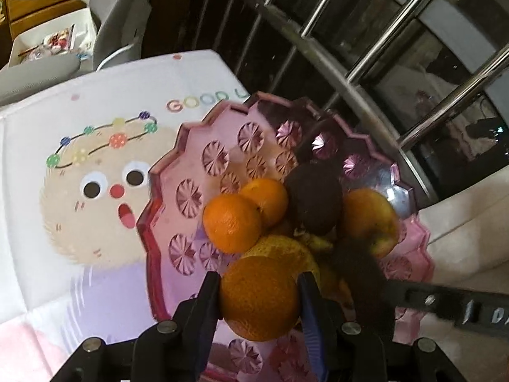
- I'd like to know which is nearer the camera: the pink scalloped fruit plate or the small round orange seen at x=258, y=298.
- The small round orange
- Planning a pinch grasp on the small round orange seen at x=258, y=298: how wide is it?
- About 1.2 inches
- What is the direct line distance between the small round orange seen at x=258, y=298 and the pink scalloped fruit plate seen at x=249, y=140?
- About 6.7 inches
